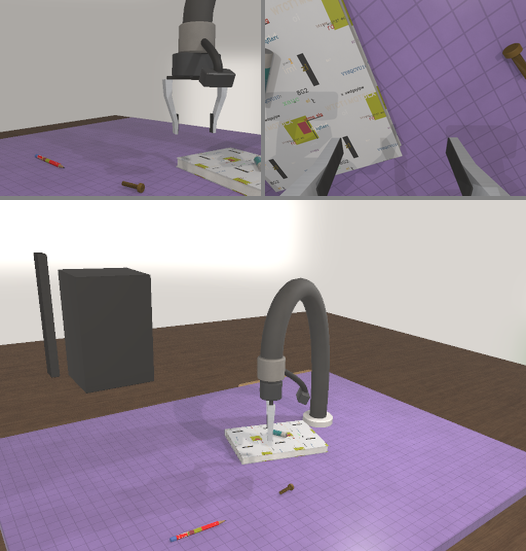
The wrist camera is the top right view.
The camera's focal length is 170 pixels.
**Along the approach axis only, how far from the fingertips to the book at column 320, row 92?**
Roughly 6.2 cm ahead of the tips.

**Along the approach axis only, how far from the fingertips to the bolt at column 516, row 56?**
Roughly 7.4 cm ahead of the tips.

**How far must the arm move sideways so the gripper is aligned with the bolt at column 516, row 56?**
Approximately 11.4 cm right.

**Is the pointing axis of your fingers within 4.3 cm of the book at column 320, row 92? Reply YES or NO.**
NO

